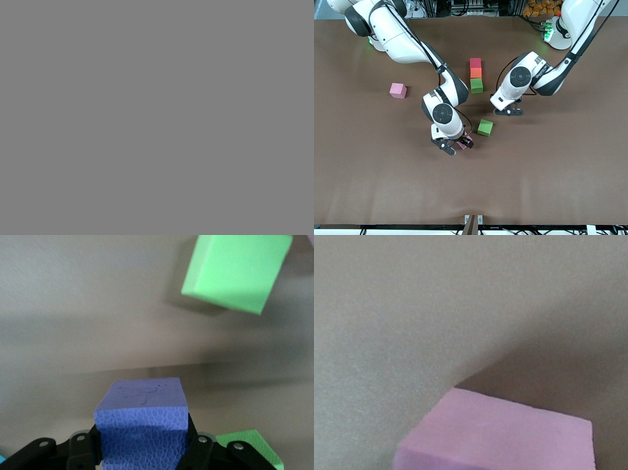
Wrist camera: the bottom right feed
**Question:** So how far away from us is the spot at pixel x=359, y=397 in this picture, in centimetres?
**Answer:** Approximately 20.2 centimetres.

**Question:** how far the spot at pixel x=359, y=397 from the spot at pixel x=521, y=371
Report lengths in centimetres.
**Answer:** Approximately 7.7 centimetres.

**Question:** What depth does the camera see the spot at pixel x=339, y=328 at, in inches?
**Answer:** Approximately 7.8 inches.

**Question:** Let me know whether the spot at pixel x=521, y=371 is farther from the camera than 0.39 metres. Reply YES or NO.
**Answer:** NO.

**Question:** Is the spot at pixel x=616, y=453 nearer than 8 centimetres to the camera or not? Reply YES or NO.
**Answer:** NO.

